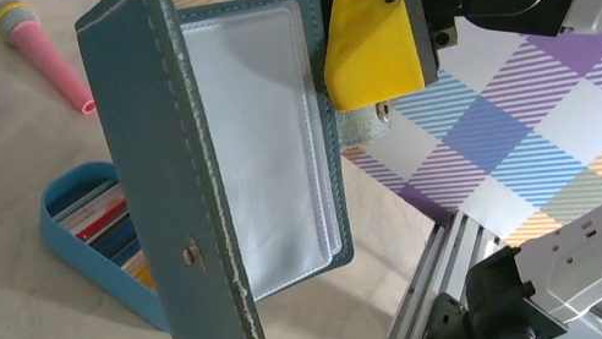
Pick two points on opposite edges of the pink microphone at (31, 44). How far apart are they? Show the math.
Actual size ≈ 16.9 cm
Endpoints: (1, 2), (80, 113)
Size in the image = √((80 − 1)² + (113 − 2)²) = 136 px
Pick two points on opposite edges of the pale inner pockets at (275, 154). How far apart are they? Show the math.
Actual size ≈ 8.3 cm
Endpoints: (239, 14), (307, 275)
Size in the image = √((307 − 239)² + (275 − 14)²) = 270 px
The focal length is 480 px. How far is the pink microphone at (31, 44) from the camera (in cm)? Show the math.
Depth = focal length × actual size / size in the image = 480 × 16.9 / 136 = 59.6 cm
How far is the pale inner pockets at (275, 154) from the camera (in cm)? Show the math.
Depth = focal length × actual size / size in the image = 480 × 8.3 / 270 = 14.8 cm
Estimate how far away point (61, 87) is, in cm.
56.0
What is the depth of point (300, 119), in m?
0.153
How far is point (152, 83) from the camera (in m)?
0.085
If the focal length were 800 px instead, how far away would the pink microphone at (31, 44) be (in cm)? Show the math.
Depth = focal length × actual size / size in the image = 800 × 16.9 / 136 = 99.4 cm
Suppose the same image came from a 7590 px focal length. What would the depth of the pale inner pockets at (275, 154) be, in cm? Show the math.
Depth = focal length × actual size / size in the image = 7590 × 8.3 / 270 = 233.3 cm
